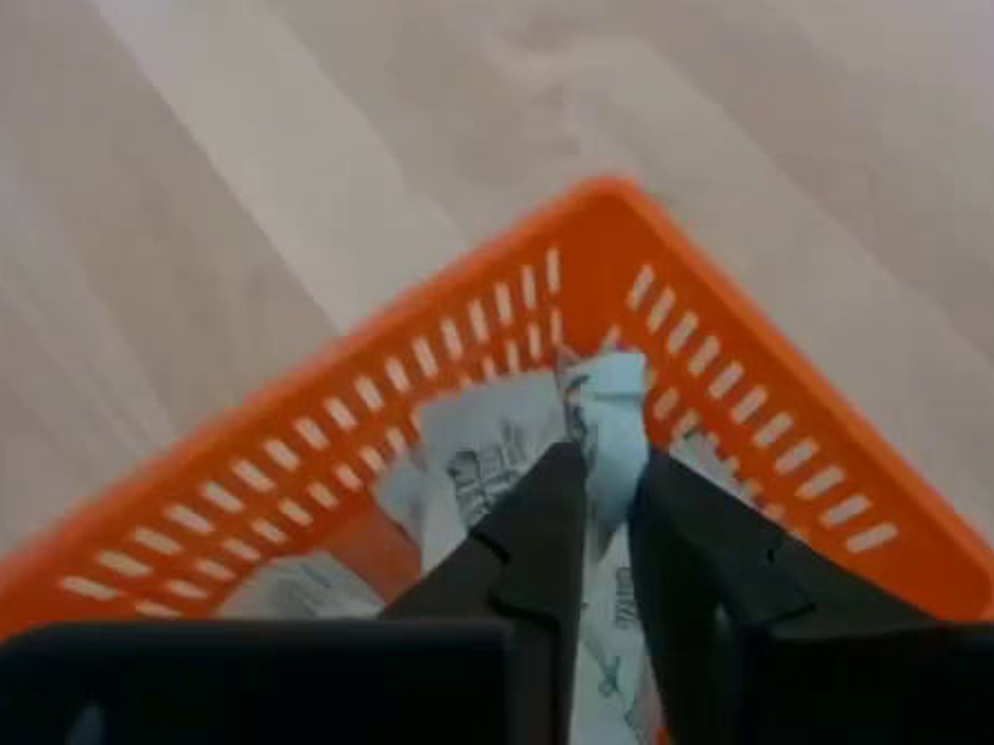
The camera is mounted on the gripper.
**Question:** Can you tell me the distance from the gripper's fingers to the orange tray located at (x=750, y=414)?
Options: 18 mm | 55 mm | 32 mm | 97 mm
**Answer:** 55 mm

